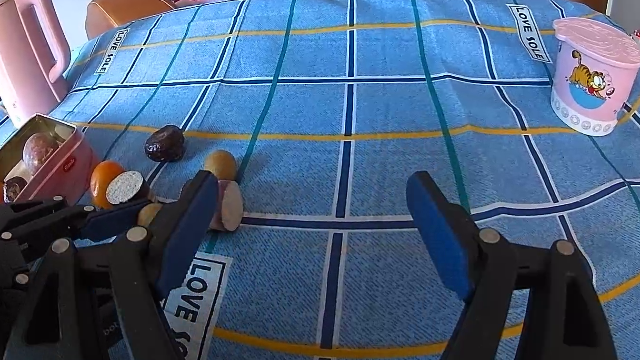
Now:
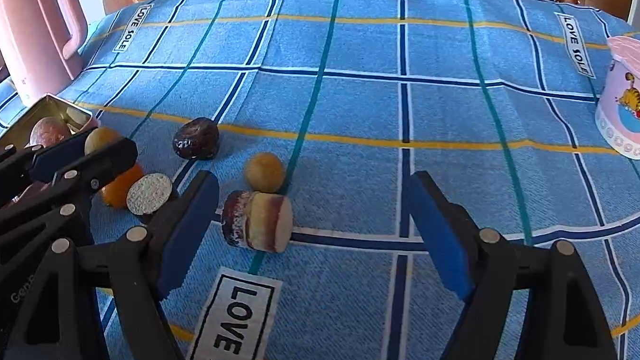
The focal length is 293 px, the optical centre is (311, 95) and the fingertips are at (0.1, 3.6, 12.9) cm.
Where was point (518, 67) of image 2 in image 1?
[466, 60]
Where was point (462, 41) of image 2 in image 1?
[409, 40]
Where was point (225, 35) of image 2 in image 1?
[193, 54]
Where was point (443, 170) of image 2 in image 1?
[381, 158]
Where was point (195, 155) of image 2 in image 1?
[164, 157]
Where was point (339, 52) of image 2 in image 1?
[293, 61]
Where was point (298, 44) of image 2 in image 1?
[256, 56]
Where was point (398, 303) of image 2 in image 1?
[333, 275]
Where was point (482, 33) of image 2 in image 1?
[429, 31]
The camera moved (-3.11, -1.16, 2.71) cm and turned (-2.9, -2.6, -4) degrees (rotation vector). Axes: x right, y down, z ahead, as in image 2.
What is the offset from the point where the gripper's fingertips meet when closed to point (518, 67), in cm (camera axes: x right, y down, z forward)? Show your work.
Same point in image 1: (466, 60)
Lens distortion: too large to triangulate
Depth by eye ≈ 24.8 cm
Right of the camera ≈ 21.6 cm
Down from the camera ≈ -3.0 cm
From the fingertips = (right, down, depth) - fingertips = (21.6, -3.0, 24.8) - (0.1, 3.6, 12.9) = (21.5, -6.6, 11.9) cm
Between the fingers? no
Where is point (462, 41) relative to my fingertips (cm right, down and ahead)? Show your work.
Same point in image 1: (409, 40)
Lens distortion: too large to triangulate
Depth by eye ≈ 27.6 cm
Right of the camera ≈ 16.0 cm
Down from the camera ≈ -5.8 cm
From the fingertips = (right, down, depth) - fingertips = (16.0, -5.8, 27.6) - (0.1, 3.6, 12.9) = (15.9, -9.4, 14.7) cm
Between the fingers? no
